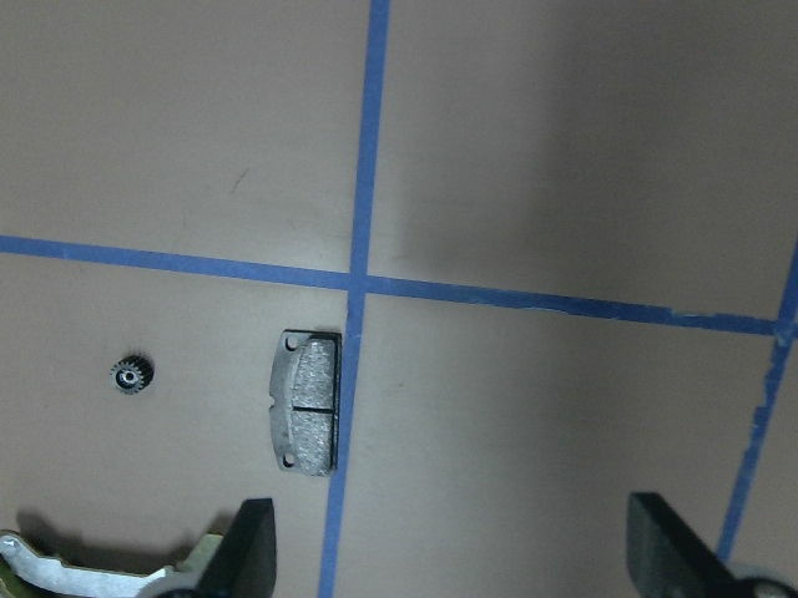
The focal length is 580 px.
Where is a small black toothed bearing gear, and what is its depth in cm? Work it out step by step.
Position in the image: (131, 374)
Edge pixels: (117, 389), (147, 359)
Size in the image = sqrt((147 - 117)^2 + (389 - 359)^2) = 42 px
Physical size: about 2.4 cm
Depth = focal length * physical size / size in the image = 580 * 2.4 / 42 = 33.1 cm
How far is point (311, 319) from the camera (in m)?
0.333
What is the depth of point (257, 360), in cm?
34.1
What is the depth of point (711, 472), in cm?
34.1
